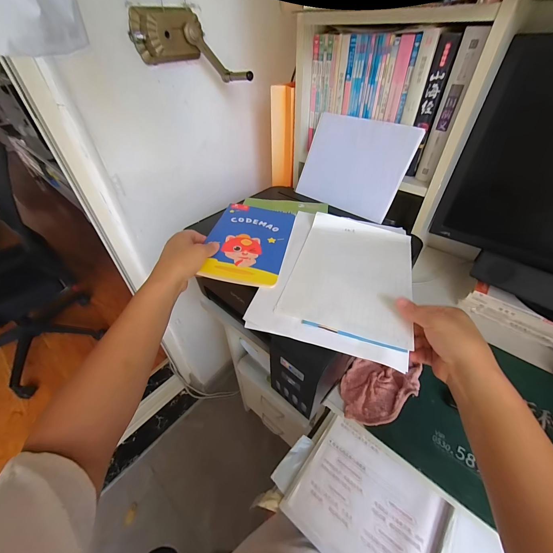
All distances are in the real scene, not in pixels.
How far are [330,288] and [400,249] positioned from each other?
166mm

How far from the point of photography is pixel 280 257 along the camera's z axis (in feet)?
1.44

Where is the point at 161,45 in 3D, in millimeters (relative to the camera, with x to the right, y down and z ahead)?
(-209, -419, 484)

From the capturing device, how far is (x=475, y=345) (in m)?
0.28

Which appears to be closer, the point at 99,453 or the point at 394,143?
the point at 99,453

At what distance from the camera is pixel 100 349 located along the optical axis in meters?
0.31

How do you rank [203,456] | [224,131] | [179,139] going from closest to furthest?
[179,139], [224,131], [203,456]

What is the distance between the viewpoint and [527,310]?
53.0 centimetres

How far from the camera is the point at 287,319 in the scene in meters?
0.35

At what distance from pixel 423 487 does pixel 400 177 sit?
21.77 inches

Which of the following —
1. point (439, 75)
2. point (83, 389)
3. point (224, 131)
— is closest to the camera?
point (83, 389)

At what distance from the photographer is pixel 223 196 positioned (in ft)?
2.65

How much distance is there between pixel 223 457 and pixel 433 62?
1268 millimetres

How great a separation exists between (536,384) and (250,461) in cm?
90.3

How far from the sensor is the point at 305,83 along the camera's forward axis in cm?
56.1

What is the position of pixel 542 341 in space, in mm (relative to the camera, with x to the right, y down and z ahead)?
(521, 128, 517)

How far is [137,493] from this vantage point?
3.061 feet

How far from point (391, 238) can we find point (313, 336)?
27.0cm

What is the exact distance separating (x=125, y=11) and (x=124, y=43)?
0.150 feet

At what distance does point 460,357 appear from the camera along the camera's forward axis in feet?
0.91

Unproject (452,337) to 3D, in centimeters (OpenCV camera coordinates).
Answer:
(19.2, 6.7, 28.7)

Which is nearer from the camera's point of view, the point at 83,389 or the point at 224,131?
the point at 83,389

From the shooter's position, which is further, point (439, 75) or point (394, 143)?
point (394, 143)
